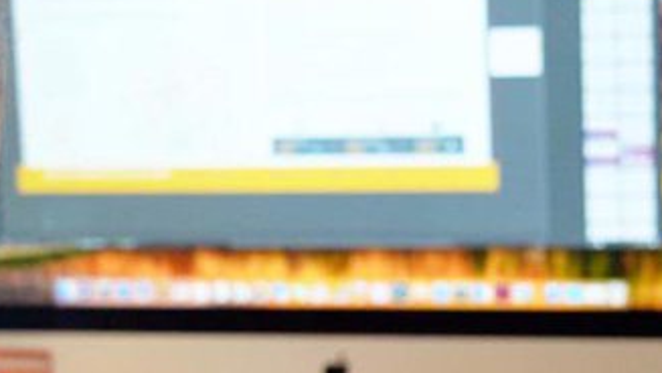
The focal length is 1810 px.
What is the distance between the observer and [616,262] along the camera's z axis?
143 centimetres

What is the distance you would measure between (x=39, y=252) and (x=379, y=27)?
14.0 inches

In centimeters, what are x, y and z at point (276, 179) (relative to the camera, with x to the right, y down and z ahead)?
(-4, -1, 147)

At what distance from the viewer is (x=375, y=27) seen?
1440 millimetres

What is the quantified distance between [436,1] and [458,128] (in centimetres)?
10

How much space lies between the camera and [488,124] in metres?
1.43

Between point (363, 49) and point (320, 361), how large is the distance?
0.86ft

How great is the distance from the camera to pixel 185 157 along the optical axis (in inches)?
58.5

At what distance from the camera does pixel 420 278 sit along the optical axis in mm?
1471

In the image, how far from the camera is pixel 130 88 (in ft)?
4.89

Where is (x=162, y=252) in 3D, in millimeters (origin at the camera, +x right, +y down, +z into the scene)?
(-141, 55, 1507)

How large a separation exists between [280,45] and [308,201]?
13 centimetres

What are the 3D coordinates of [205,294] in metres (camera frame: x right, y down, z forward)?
(-0.11, 0.09, 1.51)

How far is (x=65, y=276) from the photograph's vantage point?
1.54 metres

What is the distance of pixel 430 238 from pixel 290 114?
0.15m

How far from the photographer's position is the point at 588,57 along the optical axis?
4.64ft

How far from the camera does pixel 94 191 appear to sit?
1.51m

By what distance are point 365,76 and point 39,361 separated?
383 mm
